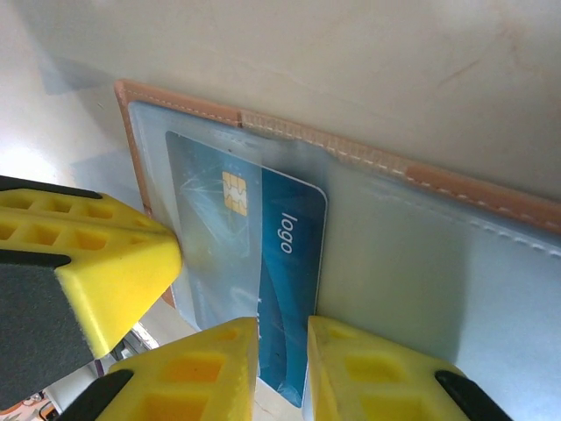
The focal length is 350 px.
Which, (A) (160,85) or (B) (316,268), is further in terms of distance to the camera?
(A) (160,85)

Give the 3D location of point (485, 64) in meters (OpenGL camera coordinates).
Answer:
(0.030, 0.021, -0.049)

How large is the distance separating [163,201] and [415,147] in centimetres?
8.7

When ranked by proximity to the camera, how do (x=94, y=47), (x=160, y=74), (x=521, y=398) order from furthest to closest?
(x=94, y=47) > (x=160, y=74) > (x=521, y=398)

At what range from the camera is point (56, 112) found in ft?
0.606

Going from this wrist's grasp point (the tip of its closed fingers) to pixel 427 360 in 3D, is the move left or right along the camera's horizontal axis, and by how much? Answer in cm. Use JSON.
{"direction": "right", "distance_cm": 2.8}

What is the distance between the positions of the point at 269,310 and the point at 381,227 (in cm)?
4.9

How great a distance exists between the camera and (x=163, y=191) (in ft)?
0.383

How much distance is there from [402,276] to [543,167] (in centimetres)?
3.2

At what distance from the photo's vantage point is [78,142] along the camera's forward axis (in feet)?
0.591

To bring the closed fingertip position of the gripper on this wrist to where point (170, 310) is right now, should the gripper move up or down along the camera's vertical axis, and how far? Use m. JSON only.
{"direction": "down", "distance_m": 0.022}

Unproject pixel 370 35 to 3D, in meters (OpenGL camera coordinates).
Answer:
(0.016, 0.030, -0.058)

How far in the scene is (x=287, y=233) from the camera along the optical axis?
0.085 m

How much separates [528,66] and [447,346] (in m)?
0.053

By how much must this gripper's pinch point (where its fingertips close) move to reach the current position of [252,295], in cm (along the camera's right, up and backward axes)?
(-1.0, 0.8, -1.2)

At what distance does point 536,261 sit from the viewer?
5.3 cm

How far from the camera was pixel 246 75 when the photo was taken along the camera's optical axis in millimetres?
81

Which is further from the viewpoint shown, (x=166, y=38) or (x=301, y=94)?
(x=166, y=38)

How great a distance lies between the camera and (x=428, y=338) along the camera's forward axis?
0.237 feet

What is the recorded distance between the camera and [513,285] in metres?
0.057

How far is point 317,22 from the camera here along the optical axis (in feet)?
0.208

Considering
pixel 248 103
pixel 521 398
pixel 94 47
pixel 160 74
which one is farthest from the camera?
pixel 94 47

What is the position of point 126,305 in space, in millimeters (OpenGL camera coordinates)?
(-49, -30, -109)

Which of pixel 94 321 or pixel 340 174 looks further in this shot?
pixel 94 321

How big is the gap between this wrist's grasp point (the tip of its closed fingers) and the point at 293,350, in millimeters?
13

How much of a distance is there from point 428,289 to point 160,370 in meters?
0.054

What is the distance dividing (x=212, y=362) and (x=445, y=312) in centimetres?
4.8
